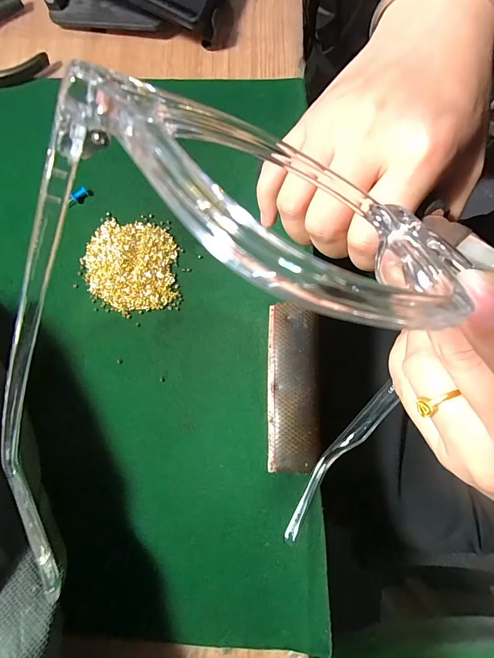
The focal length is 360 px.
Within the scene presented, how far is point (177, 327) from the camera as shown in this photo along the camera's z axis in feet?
0.867

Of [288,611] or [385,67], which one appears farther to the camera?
[288,611]

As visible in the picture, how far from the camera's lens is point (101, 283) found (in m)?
0.269

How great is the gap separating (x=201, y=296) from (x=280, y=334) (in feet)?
0.220

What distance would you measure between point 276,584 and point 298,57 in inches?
16.06

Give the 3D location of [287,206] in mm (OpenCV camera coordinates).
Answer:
(18, -55, 160)

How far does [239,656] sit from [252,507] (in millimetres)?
89

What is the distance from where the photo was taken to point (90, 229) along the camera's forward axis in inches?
11.18

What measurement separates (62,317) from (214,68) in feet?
0.814

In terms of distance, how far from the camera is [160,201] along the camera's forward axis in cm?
28.7

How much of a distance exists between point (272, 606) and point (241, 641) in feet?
0.097

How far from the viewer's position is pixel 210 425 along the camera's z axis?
0.820ft

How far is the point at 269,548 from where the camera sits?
234 millimetres

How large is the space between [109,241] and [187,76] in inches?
6.52

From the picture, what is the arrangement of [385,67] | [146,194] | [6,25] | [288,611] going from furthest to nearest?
[6,25] → [146,194] → [288,611] → [385,67]

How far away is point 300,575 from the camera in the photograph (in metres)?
0.229

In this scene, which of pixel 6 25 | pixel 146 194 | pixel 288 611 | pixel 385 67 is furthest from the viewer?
pixel 6 25

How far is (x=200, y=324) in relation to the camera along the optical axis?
0.869 feet

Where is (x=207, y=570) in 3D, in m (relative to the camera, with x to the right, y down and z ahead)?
(-0.026, 0.159, 0.235)

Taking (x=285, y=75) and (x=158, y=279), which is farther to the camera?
(x=285, y=75)

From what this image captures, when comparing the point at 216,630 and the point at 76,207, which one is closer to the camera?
the point at 216,630

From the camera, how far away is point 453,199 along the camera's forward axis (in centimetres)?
15.7

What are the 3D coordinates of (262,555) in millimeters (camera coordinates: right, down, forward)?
(10, 149, 234)
